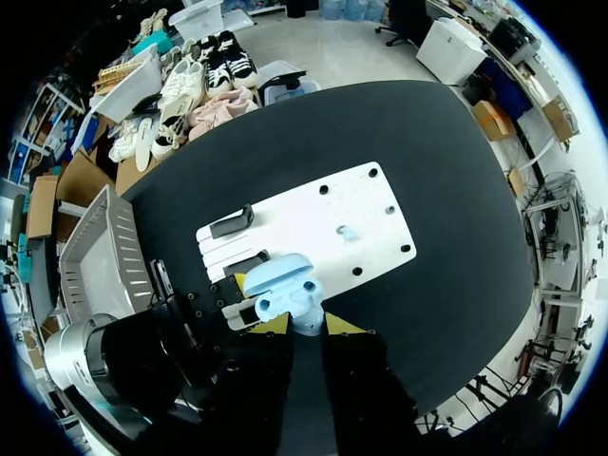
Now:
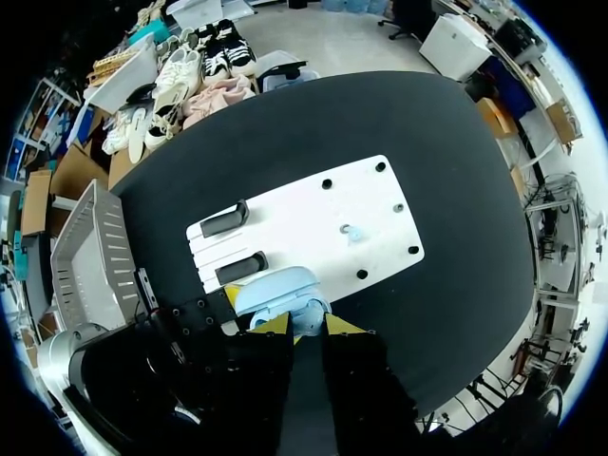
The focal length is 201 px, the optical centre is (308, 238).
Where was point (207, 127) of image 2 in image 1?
[212, 138]
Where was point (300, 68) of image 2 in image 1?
[300, 79]
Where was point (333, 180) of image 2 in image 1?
[330, 186]
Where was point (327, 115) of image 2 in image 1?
[324, 126]
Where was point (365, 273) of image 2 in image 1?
[360, 270]
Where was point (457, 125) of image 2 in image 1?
[448, 130]
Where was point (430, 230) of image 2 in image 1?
[422, 230]
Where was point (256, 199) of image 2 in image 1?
[260, 204]
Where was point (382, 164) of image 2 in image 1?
[374, 170]
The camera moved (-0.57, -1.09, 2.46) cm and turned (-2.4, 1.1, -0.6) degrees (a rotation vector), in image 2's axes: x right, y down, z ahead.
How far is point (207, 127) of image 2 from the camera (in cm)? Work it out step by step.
Same point in image 1: (212, 138)
Lens distortion: too large to triangulate
Depth ≈ 25.9 cm
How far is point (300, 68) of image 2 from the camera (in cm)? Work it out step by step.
Same point in image 1: (300, 79)
Lens distortion: too large to triangulate
Depth ≈ 83.4 cm
